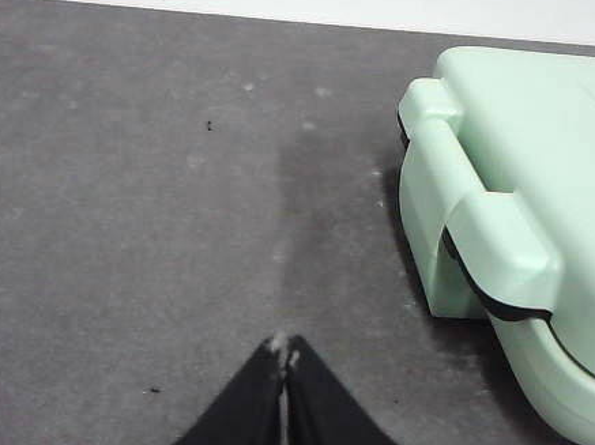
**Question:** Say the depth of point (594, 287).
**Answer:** about 8.0 in

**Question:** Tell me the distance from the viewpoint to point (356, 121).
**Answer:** about 19.0 in

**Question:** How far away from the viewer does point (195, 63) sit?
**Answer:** about 21.4 in

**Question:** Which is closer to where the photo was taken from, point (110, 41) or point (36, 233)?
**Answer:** point (36, 233)

